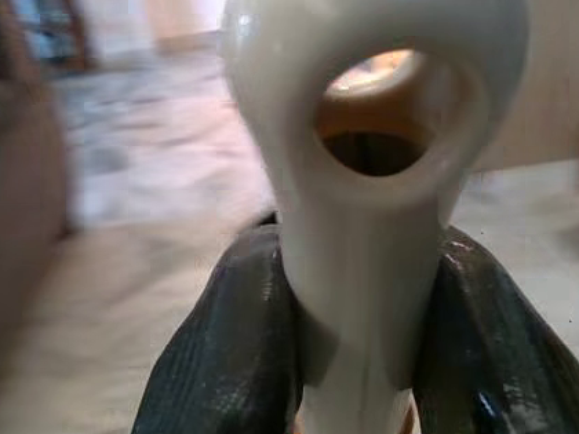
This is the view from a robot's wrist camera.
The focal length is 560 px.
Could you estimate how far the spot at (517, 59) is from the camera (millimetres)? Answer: approximately 60mm
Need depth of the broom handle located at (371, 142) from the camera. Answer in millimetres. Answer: approximately 65mm
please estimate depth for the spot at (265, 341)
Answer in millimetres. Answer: approximately 65mm
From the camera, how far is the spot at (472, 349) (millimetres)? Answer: approximately 65mm
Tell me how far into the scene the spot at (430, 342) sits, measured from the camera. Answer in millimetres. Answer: approximately 75mm
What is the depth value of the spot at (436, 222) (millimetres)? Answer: approximately 65mm
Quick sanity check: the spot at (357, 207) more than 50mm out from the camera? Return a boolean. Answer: true
